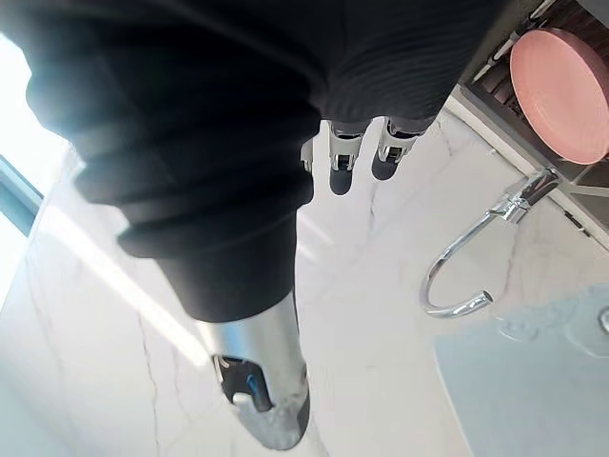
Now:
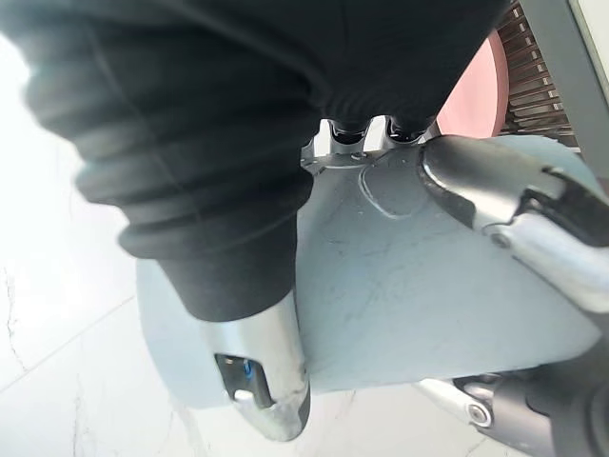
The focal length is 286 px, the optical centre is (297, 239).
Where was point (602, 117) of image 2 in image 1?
out of view
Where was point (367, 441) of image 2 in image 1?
out of view
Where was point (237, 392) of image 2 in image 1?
on the gripper
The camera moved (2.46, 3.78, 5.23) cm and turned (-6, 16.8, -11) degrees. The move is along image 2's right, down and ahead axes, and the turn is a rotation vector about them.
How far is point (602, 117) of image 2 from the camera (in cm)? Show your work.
Match in image 1: out of view, so can't triangulate
Depth by eye ≈ 19.1 cm
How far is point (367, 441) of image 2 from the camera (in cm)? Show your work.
Match in image 1: out of view, so can't triangulate
Depth by eye ≈ 58.9 cm
